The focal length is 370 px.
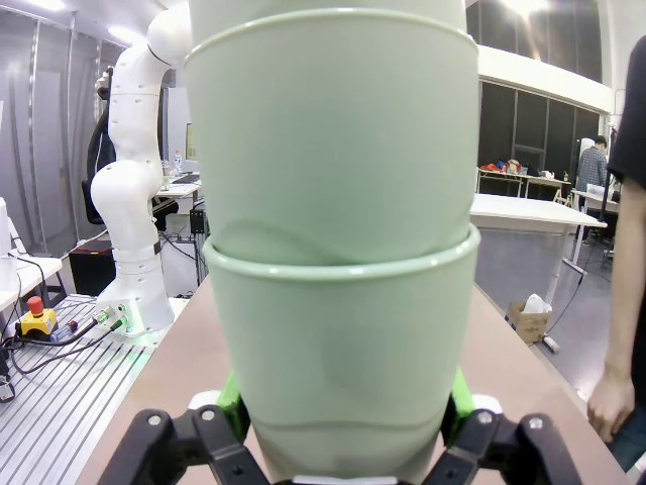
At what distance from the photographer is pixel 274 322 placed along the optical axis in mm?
79

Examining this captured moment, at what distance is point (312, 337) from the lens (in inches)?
3.03

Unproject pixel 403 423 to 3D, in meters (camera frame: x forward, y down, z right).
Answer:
(0.089, 0.045, 0.022)

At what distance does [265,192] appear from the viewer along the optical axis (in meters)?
0.071

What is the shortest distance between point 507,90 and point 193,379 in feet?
20.263

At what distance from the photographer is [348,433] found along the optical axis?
0.290ft

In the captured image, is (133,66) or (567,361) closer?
(133,66)

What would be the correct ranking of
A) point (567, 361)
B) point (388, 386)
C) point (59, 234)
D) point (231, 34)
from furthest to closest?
point (59, 234)
point (567, 361)
point (388, 386)
point (231, 34)

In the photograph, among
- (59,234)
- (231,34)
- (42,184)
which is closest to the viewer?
(231,34)

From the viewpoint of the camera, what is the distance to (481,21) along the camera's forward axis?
4438 mm

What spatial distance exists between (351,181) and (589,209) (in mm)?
4894

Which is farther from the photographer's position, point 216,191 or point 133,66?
point 133,66

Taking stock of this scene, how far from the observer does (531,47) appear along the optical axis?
4435 millimetres

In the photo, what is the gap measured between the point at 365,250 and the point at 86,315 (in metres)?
0.987

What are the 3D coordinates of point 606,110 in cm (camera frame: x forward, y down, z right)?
(463.2, -256.2, 501.4)

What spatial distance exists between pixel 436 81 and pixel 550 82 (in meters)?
6.592

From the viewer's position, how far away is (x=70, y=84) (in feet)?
9.774

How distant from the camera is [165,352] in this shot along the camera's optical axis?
1.667 ft

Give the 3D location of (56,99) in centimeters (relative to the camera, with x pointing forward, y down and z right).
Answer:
(281.1, -163.4, -279.4)

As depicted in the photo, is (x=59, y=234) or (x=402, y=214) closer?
(x=402, y=214)

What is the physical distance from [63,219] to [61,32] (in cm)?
208.0

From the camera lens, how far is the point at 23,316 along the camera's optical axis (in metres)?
0.677

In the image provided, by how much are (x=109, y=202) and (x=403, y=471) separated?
727mm
